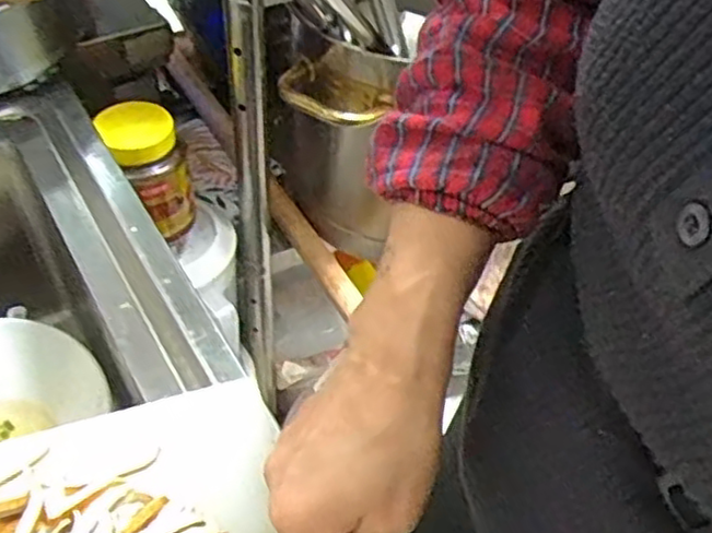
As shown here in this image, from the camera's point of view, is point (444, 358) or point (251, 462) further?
point (251, 462)

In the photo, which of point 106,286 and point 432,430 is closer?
point 432,430

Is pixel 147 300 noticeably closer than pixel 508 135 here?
No

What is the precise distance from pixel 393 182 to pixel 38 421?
540 mm

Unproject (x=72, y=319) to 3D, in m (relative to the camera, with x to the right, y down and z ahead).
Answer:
(-0.316, 0.059, 0.848)

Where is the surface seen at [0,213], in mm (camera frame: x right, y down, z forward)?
(-379, -57, 810)

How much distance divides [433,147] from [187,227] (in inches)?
21.97

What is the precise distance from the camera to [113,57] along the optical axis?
0.819m

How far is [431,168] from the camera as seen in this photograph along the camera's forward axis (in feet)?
1.044

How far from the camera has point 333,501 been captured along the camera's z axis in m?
0.329

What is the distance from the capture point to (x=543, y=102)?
1.047 ft

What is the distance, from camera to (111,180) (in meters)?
0.655

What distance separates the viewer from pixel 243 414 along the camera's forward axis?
19.10 inches

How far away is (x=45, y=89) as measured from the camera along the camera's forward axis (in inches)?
29.35

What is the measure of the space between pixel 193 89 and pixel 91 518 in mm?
795

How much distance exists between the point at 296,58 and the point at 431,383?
1.769 feet

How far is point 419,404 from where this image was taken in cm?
32.3

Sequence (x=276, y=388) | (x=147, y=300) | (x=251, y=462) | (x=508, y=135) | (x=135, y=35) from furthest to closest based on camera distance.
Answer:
(x=276, y=388)
(x=135, y=35)
(x=147, y=300)
(x=251, y=462)
(x=508, y=135)

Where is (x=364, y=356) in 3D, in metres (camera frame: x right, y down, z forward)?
(0.004, 0.040, 0.333)

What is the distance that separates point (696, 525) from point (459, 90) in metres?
0.194

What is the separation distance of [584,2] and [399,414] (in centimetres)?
18.8

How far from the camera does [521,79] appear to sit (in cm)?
31.8

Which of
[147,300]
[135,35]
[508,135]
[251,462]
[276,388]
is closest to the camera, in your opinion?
[508,135]
